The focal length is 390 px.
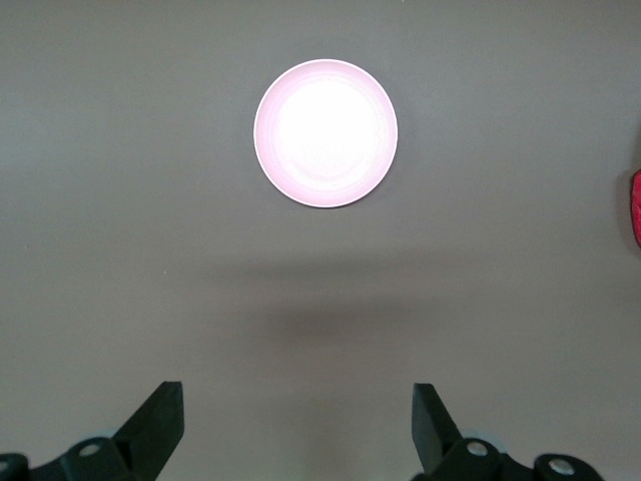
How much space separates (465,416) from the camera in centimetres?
62.3

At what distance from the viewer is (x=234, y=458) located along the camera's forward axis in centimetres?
65.4

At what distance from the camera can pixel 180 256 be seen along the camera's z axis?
596 millimetres

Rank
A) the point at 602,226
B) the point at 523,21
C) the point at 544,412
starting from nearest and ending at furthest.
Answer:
the point at 523,21 < the point at 602,226 < the point at 544,412

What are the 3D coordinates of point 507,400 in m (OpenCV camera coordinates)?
(0.293, 0.248, 0.615)

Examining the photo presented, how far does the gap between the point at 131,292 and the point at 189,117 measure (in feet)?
0.935

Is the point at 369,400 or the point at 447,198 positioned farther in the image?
the point at 369,400

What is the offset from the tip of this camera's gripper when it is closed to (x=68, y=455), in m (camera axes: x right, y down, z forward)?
(-0.056, -0.007, -0.064)

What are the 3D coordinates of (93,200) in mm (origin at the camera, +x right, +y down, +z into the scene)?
(-350, -67, 586)

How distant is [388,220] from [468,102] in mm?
198

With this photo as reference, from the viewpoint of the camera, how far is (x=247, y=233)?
1.921 ft

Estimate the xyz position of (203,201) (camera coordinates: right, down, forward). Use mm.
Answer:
(-179, -64, 580)

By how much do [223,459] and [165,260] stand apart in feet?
1.163

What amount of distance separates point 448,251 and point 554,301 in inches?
7.14

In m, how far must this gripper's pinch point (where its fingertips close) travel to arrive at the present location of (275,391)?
0.502

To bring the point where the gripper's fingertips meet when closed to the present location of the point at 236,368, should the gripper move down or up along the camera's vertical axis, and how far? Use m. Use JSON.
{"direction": "down", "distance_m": 0.137}

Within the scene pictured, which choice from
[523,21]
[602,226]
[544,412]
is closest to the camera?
[523,21]

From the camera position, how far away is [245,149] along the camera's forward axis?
564mm

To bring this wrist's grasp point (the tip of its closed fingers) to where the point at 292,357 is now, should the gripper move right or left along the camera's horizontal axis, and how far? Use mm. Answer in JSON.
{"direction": "left", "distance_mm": 38}

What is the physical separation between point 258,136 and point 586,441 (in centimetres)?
70.1

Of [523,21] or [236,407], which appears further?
[236,407]

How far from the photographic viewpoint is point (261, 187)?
57.3 centimetres

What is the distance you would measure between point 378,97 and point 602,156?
1.083ft

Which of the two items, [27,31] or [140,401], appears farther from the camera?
[140,401]

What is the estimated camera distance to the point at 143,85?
55.4cm

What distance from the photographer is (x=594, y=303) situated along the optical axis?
1.910 ft

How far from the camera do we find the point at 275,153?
0.554m
